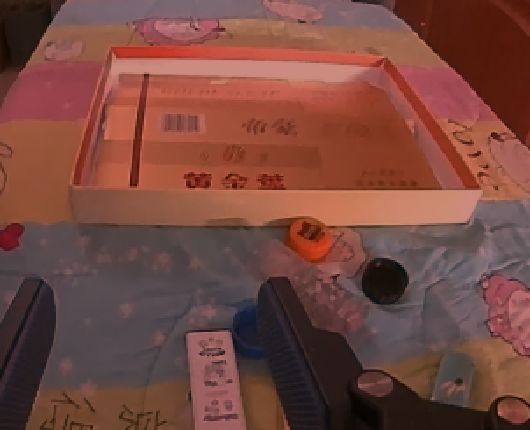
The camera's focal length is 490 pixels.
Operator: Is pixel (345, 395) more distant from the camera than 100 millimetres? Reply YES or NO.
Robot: NO.
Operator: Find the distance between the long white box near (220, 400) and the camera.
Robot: 232 millimetres.
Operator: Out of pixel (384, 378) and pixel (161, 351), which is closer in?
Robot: Pixel (384, 378).
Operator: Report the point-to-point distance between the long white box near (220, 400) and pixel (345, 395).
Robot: 165 millimetres.
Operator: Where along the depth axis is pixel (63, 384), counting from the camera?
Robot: 229 millimetres.
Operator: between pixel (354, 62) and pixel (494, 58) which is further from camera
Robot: Pixel (494, 58).
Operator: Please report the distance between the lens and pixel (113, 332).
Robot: 260 millimetres.
